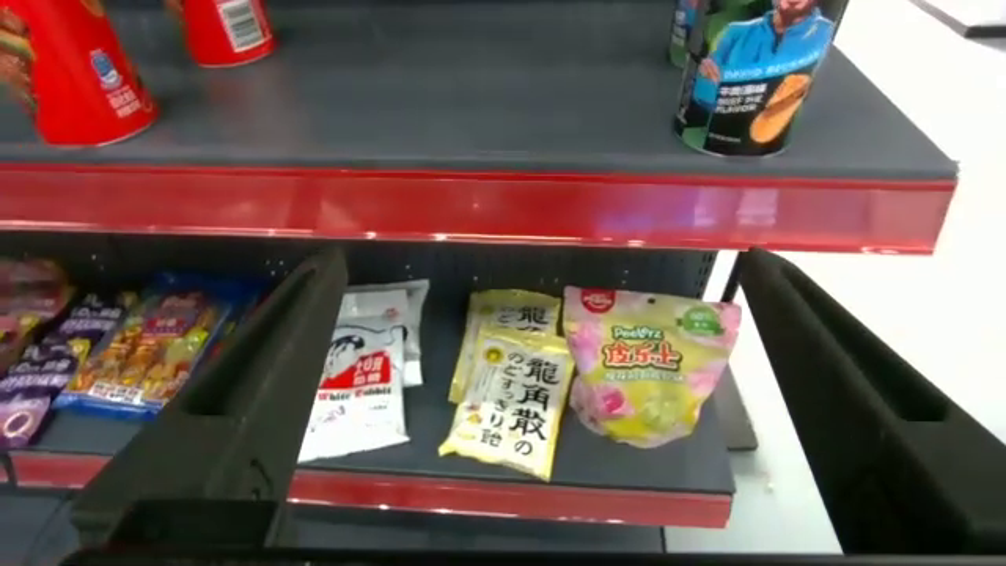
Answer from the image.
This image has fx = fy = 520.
How far away does the white packet at x=360, y=385 sit from the point where this was shot? 64.8 centimeters
How far back from the lens is the yellow-and-white packet at x=516, y=400? 64.5 centimeters
Let's figure out how wide the pink-and-green bag at x=648, y=370 is. 15.3 centimeters
How far is the white packet at x=360, y=385 from the yellow-and-white packet at x=516, y=400? 19.5 centimeters
Find the distance between the pink-and-green bag at x=648, y=370 and the camera. 55.9 centimeters
